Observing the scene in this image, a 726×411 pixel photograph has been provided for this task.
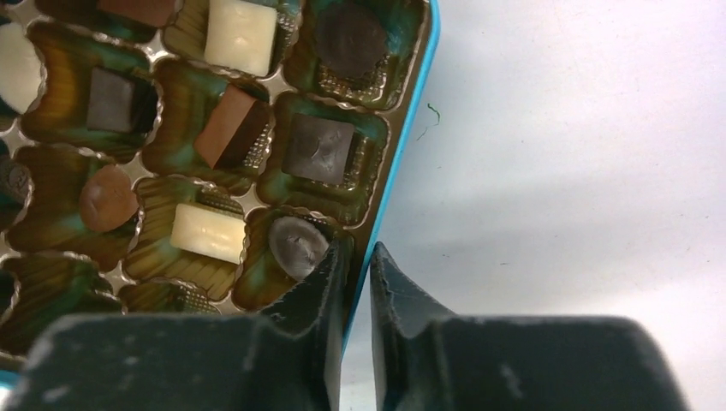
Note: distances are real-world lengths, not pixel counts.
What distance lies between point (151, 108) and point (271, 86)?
5.5 cm

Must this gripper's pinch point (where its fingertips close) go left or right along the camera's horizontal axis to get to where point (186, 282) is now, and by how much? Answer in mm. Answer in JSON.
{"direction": "left", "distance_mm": 74}

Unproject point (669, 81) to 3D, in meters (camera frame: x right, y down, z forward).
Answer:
(0.149, -0.061, 0.178)

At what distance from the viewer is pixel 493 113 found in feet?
0.59

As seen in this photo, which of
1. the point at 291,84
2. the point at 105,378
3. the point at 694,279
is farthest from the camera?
the point at 694,279

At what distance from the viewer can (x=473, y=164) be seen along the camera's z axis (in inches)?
7.24

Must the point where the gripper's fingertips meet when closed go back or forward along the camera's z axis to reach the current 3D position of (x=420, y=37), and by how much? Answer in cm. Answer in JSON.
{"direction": "back", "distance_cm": 2.4}

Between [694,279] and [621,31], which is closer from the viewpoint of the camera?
[621,31]

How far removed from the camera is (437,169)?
0.604 ft

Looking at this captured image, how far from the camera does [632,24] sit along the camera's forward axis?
0.566ft

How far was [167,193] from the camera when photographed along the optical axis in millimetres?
157

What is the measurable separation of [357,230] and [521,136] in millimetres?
102

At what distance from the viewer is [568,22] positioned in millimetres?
172

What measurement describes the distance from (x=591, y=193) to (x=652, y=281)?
61 millimetres

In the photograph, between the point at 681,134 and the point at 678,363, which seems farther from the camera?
the point at 678,363

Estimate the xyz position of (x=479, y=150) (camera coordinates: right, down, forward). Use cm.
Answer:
(5.8, -2.8, 18.3)

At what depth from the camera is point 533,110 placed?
0.18 m

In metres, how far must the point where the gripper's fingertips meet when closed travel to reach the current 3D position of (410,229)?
0.05

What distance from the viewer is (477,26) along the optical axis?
17.2 centimetres

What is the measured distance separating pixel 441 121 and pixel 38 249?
0.18 metres

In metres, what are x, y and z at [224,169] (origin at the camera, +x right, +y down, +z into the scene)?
(-0.058, -0.016, 0.158)

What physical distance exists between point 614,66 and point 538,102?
0.129ft

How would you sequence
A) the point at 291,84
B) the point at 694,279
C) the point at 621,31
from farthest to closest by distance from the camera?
the point at 694,279 > the point at 621,31 > the point at 291,84

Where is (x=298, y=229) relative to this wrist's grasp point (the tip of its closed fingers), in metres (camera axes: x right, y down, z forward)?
(-0.024, -0.007, 0.003)

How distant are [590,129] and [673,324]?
11.9cm

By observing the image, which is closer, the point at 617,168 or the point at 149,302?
the point at 149,302

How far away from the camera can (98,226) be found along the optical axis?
15.3cm
